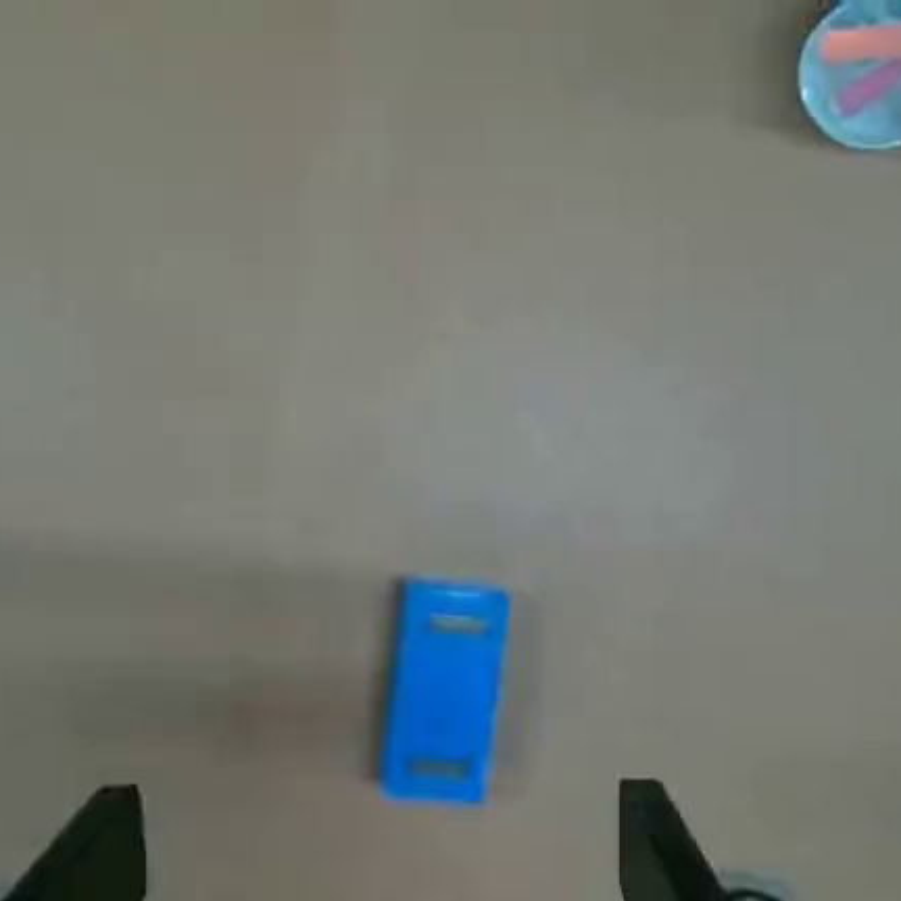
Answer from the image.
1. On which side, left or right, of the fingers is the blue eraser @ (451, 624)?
right
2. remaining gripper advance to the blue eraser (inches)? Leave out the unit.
9.3
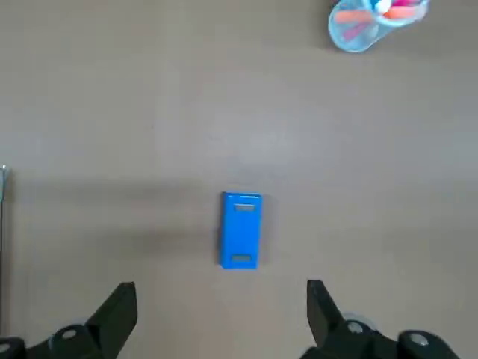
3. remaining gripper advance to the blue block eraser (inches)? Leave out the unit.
9.9
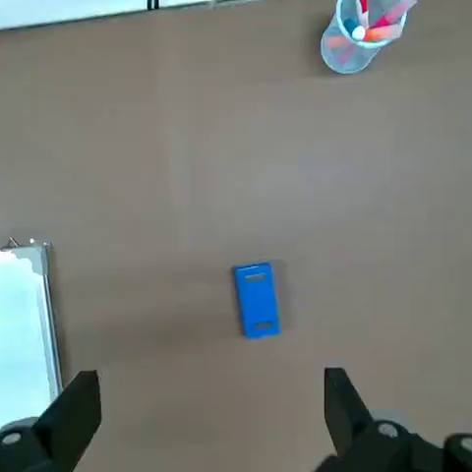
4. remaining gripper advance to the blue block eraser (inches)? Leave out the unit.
15.6
